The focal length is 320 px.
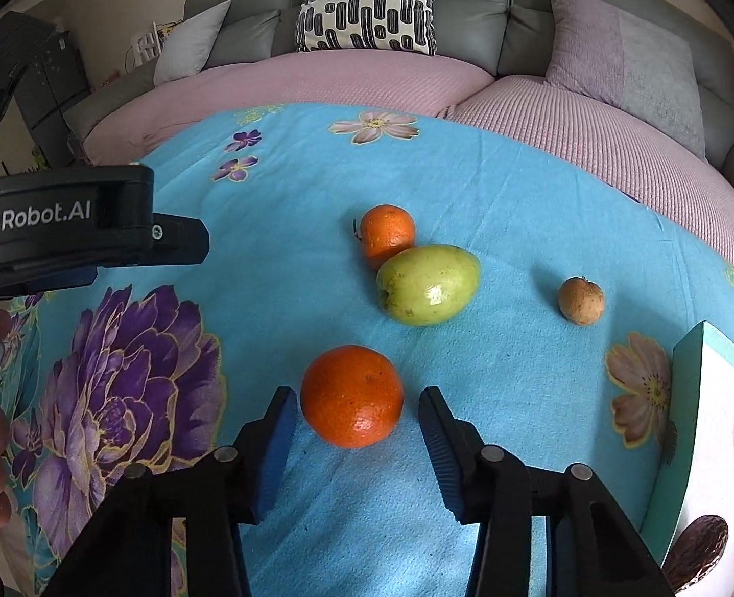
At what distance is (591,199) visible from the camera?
19.8 cm

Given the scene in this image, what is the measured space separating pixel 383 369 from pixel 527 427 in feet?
0.22

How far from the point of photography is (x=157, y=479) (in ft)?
0.19

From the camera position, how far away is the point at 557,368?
125mm

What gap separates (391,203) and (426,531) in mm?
183

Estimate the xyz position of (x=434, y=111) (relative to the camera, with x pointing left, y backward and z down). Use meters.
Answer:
(-0.100, -0.388, -0.270)

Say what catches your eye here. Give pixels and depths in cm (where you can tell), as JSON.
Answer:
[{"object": "green fruit", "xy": [428, 284], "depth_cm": 12.8}, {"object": "dark brown fruit", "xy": [699, 550]}, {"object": "small brown fruit", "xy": [580, 301], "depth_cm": 12.8}, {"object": "blue floral cloth", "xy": [484, 192], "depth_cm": 20.1}]

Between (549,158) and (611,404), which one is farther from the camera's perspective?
(549,158)

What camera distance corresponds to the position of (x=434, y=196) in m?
0.20

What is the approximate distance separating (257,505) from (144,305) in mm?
154

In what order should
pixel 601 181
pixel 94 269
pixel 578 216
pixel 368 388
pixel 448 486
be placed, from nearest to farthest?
1. pixel 448 486
2. pixel 368 388
3. pixel 94 269
4. pixel 578 216
5. pixel 601 181

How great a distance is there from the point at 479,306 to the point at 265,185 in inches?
7.00

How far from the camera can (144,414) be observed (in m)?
0.12

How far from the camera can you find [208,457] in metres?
0.07

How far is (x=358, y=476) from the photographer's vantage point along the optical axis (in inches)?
4.09

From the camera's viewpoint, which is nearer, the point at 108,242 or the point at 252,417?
the point at 108,242

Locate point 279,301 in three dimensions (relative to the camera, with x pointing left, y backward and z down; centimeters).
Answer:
(4.5, -15.6, 0.2)

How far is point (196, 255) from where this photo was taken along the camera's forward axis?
112mm
